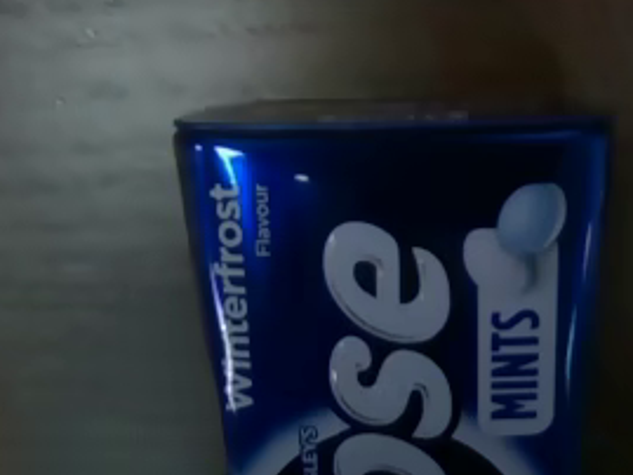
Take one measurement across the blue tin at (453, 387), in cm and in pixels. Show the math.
Actual size ≈ 3.0 cm
Endpoints: (220, 387), (582, 387)
Size in the image = 582 - 220 = 362 px
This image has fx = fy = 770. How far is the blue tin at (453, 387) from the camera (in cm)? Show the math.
Distance = focal length · actual size / size in the image = 770 · 3.0 / 362 = 6.4 cm
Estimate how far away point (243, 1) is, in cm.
8.6
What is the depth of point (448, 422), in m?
0.06
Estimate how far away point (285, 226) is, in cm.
6.0
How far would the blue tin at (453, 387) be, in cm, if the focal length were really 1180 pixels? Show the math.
Distance = focal length · actual size / size in the image = 1180 · 3.0 / 362 = 9.8 cm
